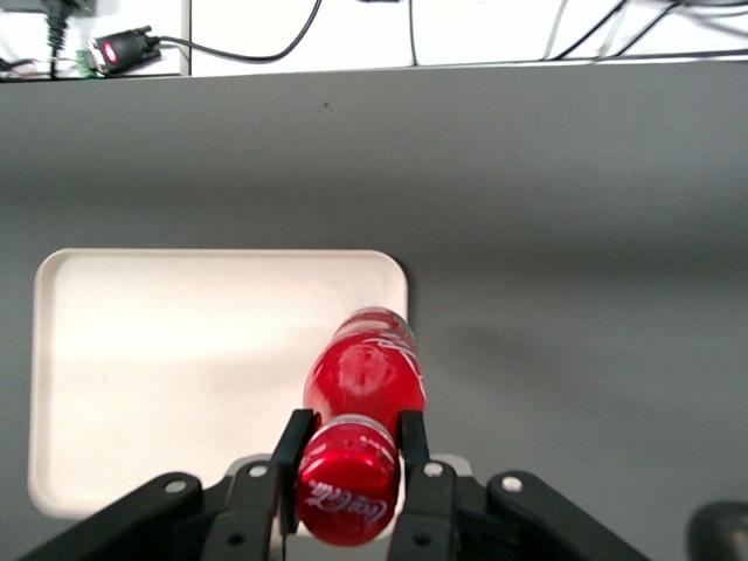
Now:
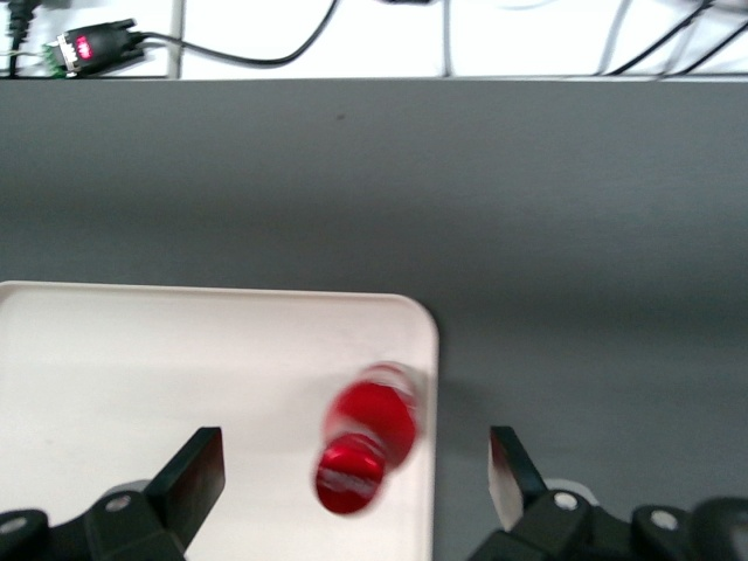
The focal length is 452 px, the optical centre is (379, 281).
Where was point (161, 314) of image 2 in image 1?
[187, 272]
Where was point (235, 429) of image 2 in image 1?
[249, 361]
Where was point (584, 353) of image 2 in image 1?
[528, 294]
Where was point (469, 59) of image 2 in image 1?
[433, 49]
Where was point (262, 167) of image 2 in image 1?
[262, 149]
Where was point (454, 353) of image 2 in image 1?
[422, 297]
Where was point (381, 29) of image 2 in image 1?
[358, 26]
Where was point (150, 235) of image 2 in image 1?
[174, 208]
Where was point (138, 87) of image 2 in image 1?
[156, 84]
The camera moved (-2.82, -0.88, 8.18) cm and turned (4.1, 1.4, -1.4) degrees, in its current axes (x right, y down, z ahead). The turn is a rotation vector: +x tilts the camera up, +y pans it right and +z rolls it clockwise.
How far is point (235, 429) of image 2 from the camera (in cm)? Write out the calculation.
Match in image 1: (249, 361)
Lens distortion: small
With the camera's turn undone = (249, 361) rotated by (-4.1, -1.4, 1.4) degrees = (232, 392)
Parallax in y = 392 − 429 = -37 px
Pixels from centre = 392 − 281 = 111 px
Depth = (focal length × move down − pixels from centre × move ahead) ÷ parallax = (452 × (-0.88) − 111 × 8.18) ÷ (-37) = (-397.76 − 907.98) ÷ (-37) = -1305.74 ÷ (-37) = 35.3 cm
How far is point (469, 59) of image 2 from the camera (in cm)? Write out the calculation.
Match in image 1: (433, 49)
Lens distortion: small
With the camera's turn undone = (433, 49) rotated by (-4.1, -1.4, 1.4) degrees = (425, 90)
Parallax in x = 425 − 469 = -44 px
Pixels from centre = 425 − 379 = 46 px
Depth = (focal length × move right − pixels from centre × move ahead) ÷ parallax = (452 × (-2.82) − 46 × 8.18) ÷ (-44) = (-1274.64 − 376.28) ÷ (-44) = -1650.92 ÷ (-44) = 37.5 cm
